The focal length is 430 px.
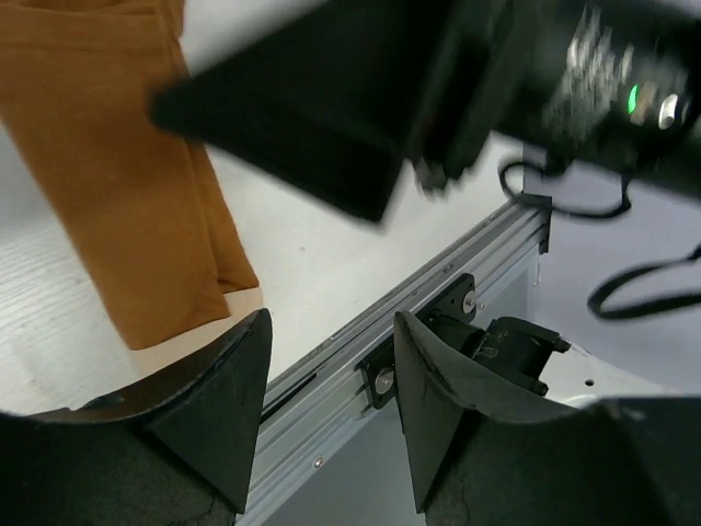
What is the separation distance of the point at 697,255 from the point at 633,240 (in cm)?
7.2

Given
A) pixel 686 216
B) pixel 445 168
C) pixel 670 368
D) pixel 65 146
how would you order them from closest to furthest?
1. pixel 445 168
2. pixel 65 146
3. pixel 686 216
4. pixel 670 368

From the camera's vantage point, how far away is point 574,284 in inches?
26.59

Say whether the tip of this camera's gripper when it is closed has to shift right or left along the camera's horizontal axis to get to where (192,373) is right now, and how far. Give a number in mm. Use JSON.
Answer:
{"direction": "left", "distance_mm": 28}

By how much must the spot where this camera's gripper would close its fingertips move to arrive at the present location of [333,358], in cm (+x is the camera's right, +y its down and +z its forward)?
(-0.9, 6.8, 25.5)

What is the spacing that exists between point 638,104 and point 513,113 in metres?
0.037

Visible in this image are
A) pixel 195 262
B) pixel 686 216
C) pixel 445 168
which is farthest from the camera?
pixel 686 216

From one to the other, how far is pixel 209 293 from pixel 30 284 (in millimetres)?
93

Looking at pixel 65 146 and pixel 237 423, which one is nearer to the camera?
pixel 237 423

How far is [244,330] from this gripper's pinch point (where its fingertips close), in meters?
0.038

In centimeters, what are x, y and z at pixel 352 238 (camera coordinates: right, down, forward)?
(0.3, -2.6, 38.3)

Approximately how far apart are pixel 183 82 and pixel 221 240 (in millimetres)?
157

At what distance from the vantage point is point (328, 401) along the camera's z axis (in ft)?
1.359

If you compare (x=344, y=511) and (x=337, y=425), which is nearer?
(x=337, y=425)

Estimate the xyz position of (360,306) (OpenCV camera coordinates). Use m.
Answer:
(0.012, 0.036, 0.412)

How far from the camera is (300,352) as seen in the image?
37.2 centimetres

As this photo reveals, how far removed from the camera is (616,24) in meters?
0.125

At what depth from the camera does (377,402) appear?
456 millimetres

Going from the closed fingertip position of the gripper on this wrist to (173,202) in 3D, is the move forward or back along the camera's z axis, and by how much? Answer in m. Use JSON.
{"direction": "forward", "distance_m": 0.099}

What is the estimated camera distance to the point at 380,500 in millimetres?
525

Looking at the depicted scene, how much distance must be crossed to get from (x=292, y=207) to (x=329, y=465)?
0.270 m

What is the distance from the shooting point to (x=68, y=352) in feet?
0.804

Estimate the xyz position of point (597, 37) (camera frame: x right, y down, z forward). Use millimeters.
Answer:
(73, -68, 125)

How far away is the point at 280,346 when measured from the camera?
35.6cm

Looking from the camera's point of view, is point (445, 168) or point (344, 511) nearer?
point (445, 168)

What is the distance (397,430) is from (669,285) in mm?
418

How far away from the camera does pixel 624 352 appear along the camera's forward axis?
0.664 metres
